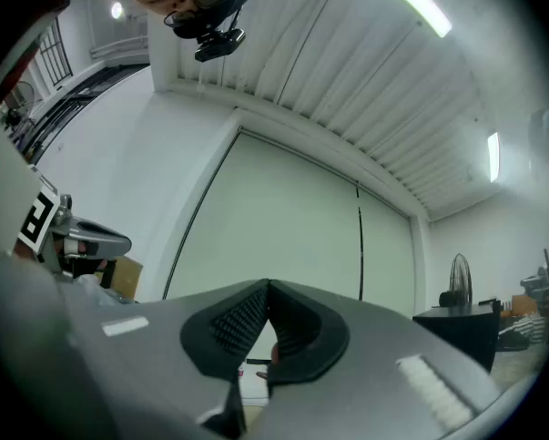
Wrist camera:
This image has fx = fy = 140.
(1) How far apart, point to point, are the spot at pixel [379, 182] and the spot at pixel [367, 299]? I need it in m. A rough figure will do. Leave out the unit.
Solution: 1.6
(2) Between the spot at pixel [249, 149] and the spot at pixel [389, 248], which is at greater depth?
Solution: spot at pixel [389, 248]
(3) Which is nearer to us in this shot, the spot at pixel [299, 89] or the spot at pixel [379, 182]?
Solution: spot at pixel [299, 89]
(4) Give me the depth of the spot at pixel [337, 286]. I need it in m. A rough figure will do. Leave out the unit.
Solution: 1.2
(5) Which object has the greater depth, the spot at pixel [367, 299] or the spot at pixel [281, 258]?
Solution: spot at pixel [367, 299]
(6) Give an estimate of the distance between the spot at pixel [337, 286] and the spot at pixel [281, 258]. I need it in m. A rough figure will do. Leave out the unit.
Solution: 0.6
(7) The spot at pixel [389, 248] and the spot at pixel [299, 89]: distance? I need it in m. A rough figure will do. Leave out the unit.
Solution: 2.3
